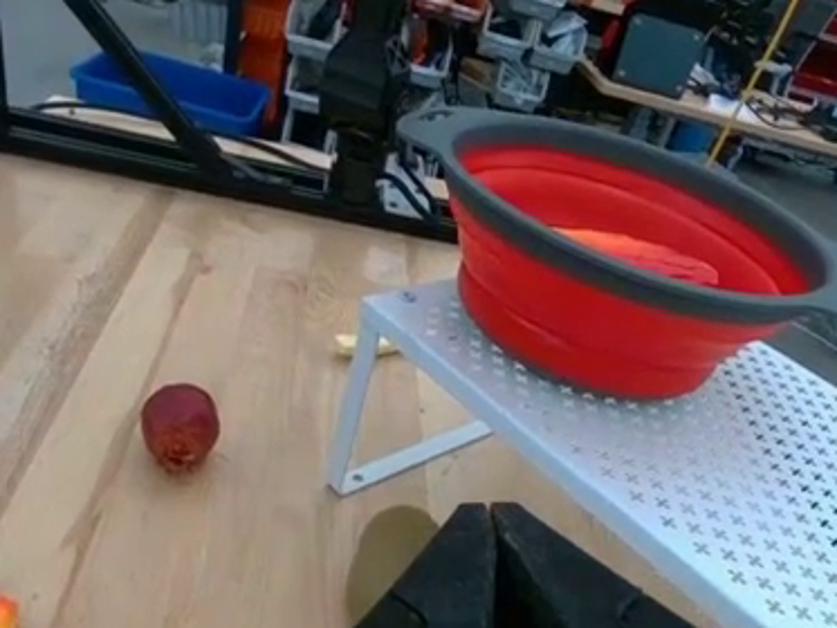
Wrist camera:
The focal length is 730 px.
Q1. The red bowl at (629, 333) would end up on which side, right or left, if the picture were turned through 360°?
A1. Right.

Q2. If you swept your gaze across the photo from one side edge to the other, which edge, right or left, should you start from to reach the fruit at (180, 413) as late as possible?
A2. Right.

